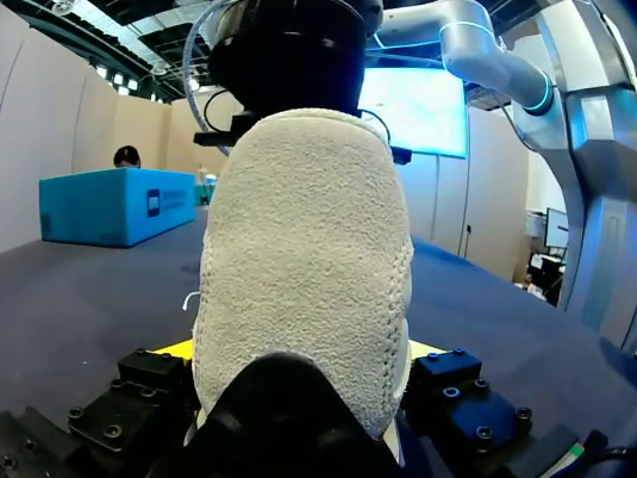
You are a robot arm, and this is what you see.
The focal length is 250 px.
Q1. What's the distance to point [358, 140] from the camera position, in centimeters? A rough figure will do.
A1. 7 centimeters

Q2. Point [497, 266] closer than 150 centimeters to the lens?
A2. No

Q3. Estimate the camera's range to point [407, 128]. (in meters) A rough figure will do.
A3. 1.54 meters

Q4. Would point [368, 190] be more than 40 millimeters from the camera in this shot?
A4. Yes

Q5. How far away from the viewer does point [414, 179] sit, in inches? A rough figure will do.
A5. 84 inches

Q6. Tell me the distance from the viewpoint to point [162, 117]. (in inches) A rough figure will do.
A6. 87 inches

